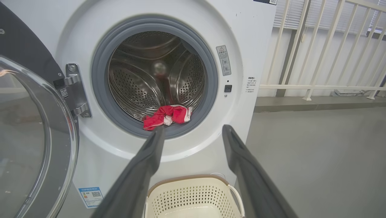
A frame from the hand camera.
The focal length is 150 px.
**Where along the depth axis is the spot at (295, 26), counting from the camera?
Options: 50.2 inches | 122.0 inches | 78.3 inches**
50.2 inches

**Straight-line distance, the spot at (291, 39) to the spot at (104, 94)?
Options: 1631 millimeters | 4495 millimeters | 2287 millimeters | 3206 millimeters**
1631 millimeters

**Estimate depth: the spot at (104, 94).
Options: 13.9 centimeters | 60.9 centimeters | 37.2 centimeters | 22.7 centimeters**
37.2 centimeters

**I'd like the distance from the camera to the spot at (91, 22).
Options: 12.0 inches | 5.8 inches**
12.0 inches

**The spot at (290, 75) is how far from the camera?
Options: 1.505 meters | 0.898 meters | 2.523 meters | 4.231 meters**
1.505 meters

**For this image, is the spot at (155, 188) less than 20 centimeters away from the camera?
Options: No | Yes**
No

